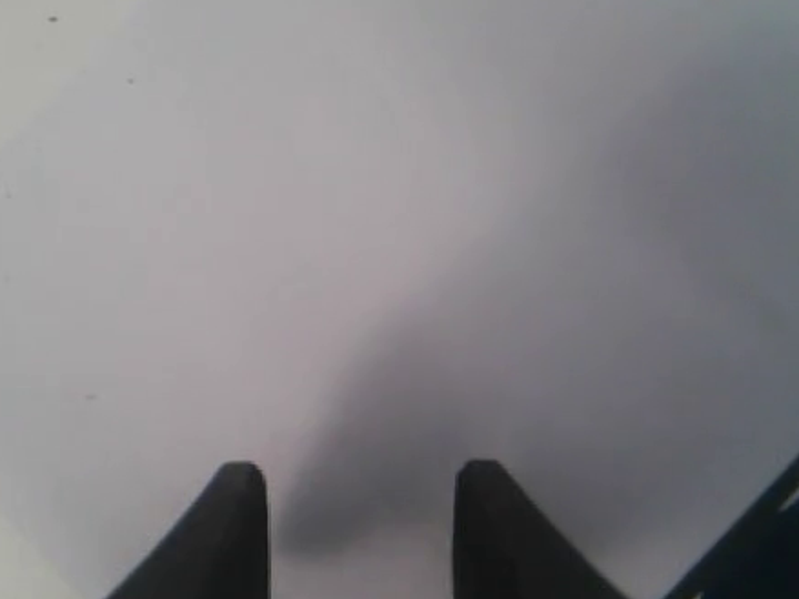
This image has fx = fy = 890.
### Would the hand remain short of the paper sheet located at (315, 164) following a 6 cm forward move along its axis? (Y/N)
N

